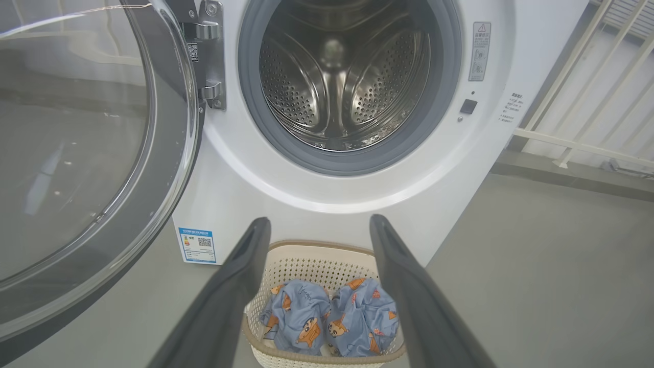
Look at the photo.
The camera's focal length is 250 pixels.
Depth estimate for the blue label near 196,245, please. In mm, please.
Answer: 537
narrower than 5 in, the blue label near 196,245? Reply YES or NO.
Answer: YES
